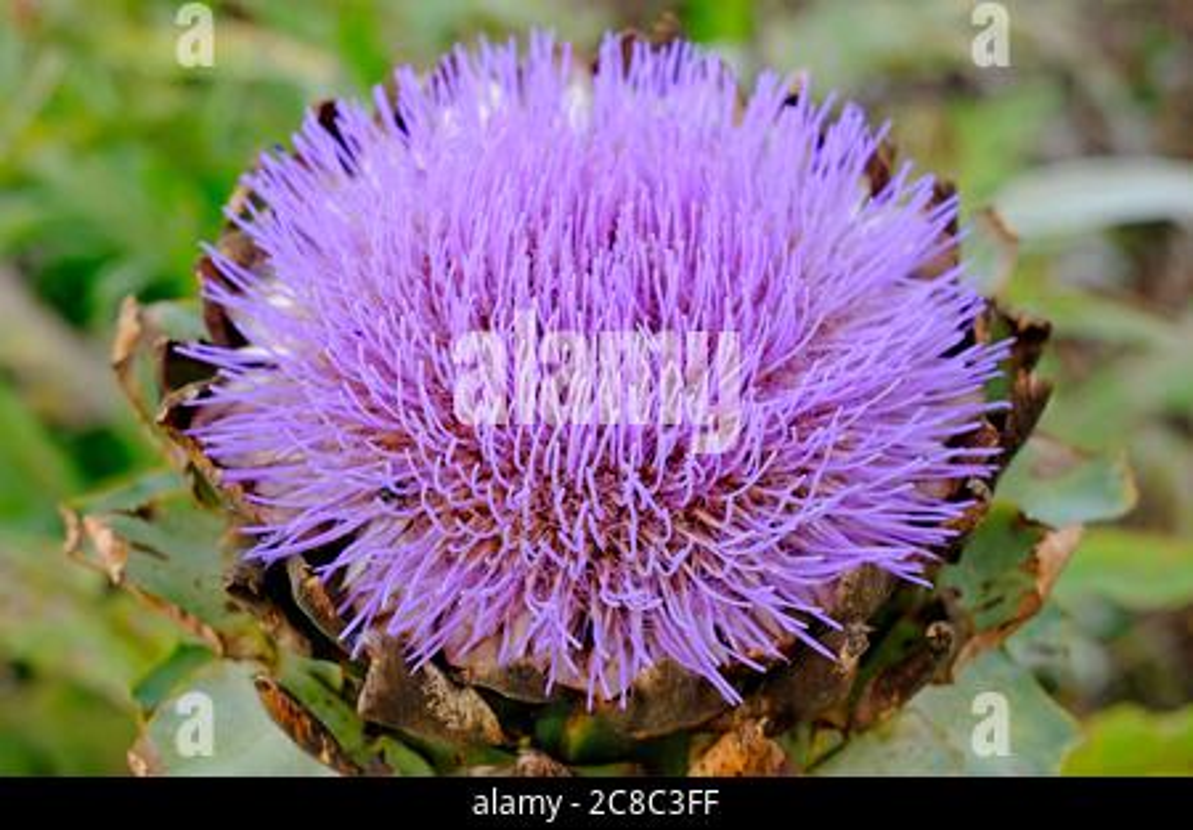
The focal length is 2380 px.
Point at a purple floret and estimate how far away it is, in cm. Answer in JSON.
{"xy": [597, 261], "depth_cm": 34.4}
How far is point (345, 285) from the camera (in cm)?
35.3
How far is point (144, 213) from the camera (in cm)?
48.6
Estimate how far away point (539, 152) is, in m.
0.36
